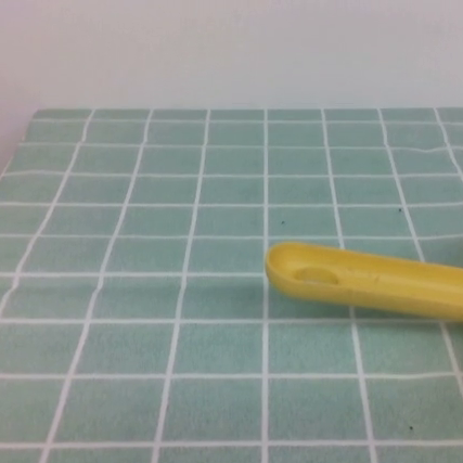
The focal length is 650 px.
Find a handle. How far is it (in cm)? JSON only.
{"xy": [319, 273], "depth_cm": 32.1}
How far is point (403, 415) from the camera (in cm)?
33.3
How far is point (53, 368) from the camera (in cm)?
35.5
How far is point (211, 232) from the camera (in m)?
0.458
